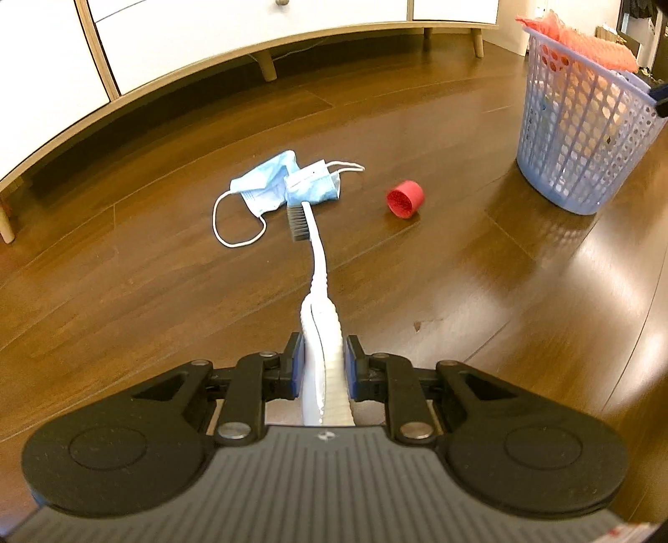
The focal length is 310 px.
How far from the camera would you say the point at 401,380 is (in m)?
0.08

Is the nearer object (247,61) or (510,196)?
(510,196)

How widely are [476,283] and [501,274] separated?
0.03m

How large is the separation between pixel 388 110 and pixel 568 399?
0.51 meters

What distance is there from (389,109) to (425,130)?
9.1 cm

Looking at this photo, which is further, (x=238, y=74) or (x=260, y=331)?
(x=238, y=74)

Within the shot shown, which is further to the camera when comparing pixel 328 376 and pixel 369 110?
pixel 369 110

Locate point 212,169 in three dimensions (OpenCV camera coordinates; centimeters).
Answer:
(-16.3, -14.3, 41.4)

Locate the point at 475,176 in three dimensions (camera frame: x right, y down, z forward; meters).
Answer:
(0.203, -0.126, 0.378)

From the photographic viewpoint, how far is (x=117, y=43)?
30.1 cm

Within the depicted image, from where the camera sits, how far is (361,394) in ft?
0.32

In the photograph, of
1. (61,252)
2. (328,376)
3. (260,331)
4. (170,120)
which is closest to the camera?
(328,376)

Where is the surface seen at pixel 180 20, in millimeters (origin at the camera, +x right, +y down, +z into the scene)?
(-229, -393, 335)

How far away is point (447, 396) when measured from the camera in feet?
0.26

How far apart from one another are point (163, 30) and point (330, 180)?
38.0 cm

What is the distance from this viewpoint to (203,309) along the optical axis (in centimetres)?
27.9

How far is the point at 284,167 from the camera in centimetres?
32.9

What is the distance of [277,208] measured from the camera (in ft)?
1.16

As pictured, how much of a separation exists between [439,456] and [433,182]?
368 millimetres

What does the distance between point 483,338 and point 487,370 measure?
0.099ft

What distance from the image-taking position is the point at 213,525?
0.115ft

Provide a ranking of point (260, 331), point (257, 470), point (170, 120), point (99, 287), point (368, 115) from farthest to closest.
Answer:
point (170, 120), point (368, 115), point (99, 287), point (260, 331), point (257, 470)

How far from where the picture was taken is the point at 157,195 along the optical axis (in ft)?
1.28
